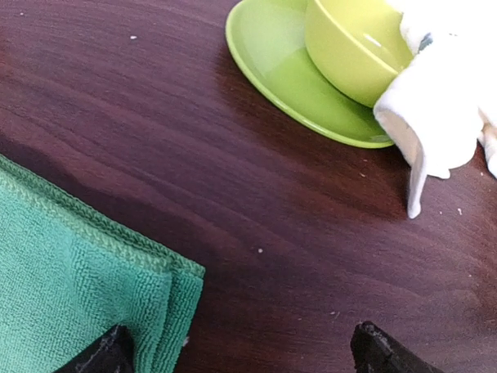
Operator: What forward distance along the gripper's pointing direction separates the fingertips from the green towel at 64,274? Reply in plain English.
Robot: In the gripper's forward direction, the gap from the tips to the green towel at 64,274 measures 0.010 m.
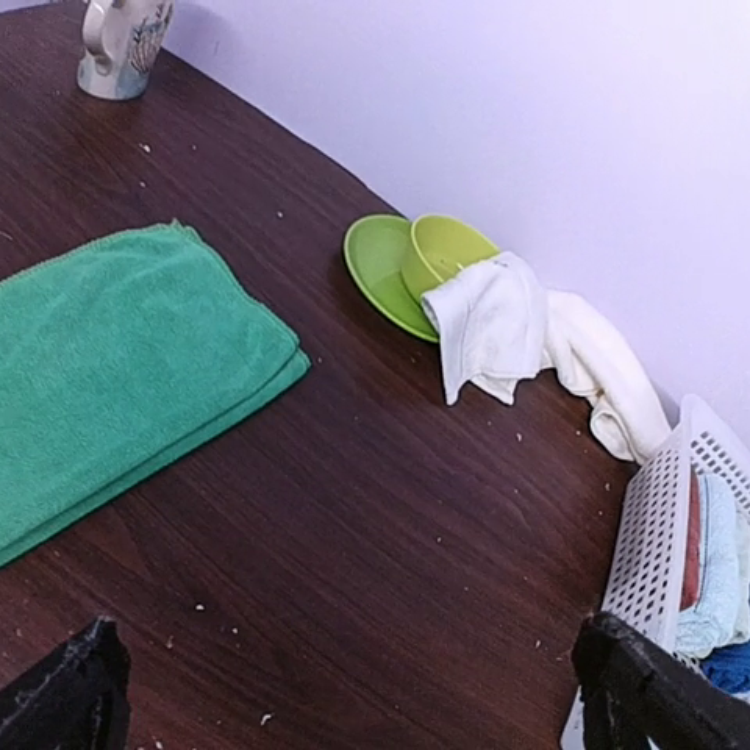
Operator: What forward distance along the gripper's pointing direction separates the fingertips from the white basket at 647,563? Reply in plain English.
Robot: In the gripper's forward direction, the gap from the tips to the white basket at 647,563 measures 0.175 m.
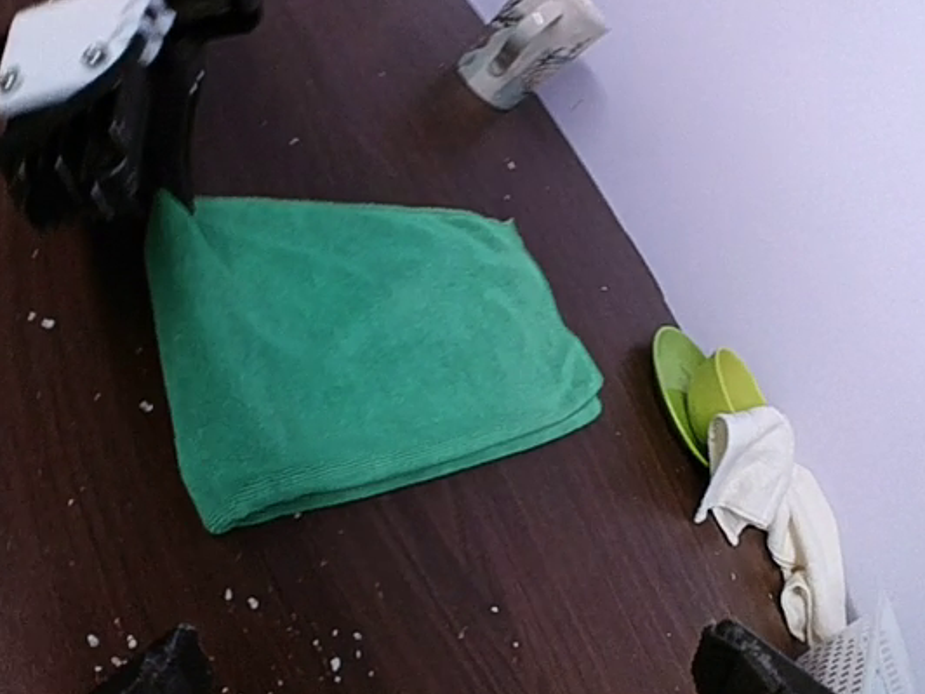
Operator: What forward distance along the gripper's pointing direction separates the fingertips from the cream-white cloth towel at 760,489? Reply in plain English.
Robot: In the gripper's forward direction, the gap from the tips to the cream-white cloth towel at 760,489 measures 0.293 m.
